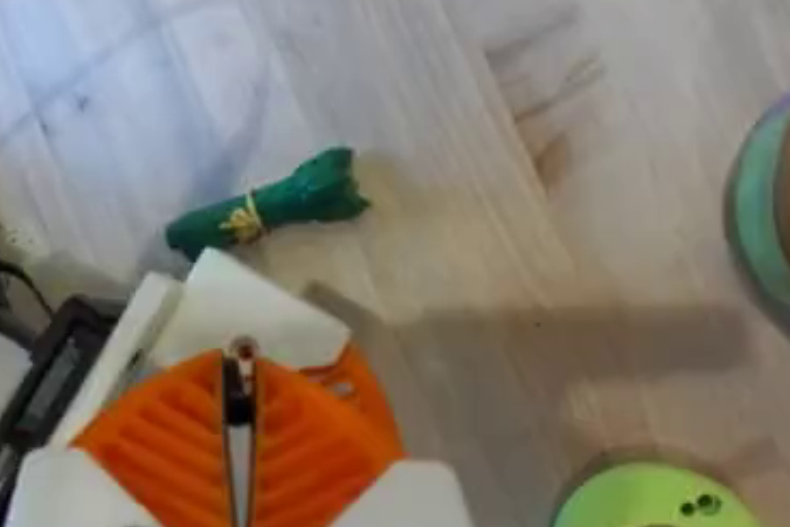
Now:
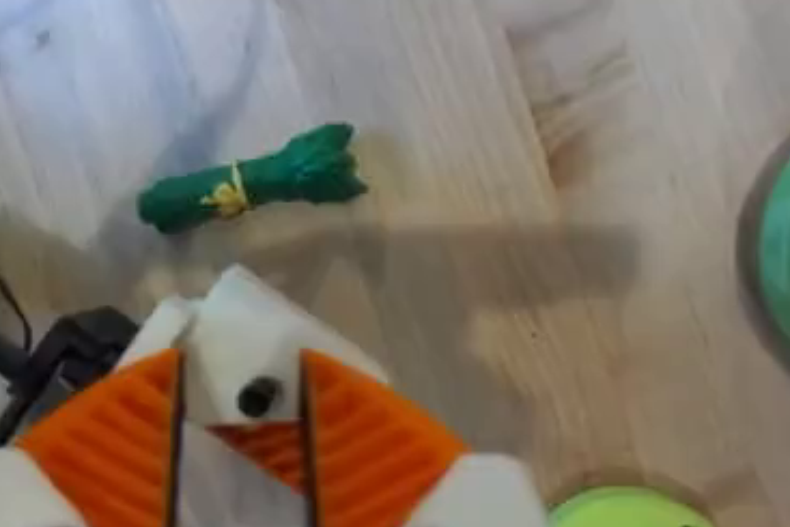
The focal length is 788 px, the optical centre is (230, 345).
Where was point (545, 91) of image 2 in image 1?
[525, 101]
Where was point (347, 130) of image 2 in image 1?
[347, 152]
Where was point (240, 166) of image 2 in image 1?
[253, 193]
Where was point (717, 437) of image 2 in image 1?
[730, 408]
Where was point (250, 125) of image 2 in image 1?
[263, 159]
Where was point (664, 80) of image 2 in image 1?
[634, 79]
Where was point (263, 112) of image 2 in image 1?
[273, 146]
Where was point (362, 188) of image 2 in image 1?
[364, 203]
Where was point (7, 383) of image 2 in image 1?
[28, 353]
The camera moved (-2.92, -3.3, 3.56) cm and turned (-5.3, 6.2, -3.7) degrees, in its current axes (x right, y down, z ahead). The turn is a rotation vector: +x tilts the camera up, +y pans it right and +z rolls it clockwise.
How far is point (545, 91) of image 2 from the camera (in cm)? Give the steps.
Match in image 1: (525, 101)
Lens distortion: small
With the camera's turn undone = (525, 101) rotated by (5.3, -6.2, 3.7) degrees = (456, 46)
Shift in x = 456 − 545 = -89 px
Pixels from centre = 456 − 230 = 226 px
Depth = (focal length × move right − pixels from centre × move ahead) / shift = (788 × (-2.92) − 226 × 3.56) / (-89) = (-2300.96 − 804.56) / (-89) = -3105.52 / (-89) = 34.9 cm
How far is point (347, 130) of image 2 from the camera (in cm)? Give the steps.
Match in image 1: (347, 152)
Lens distortion: small
With the camera's turn undone = (347, 152) rotated by (5.3, -6.2, 3.7) degrees = (278, 81)
Shift in x = 278 − 347 = -69 px
Pixels from centre = 278 − 230 = 48 px
Depth = (focal length × move right − pixels from centre × move ahead) / shift = (788 × (-2.92) − 48 × 3.56) / (-69) = (-2300.96 − 170.88) / (-69) = -2471.84 / (-69) = 35.8 cm
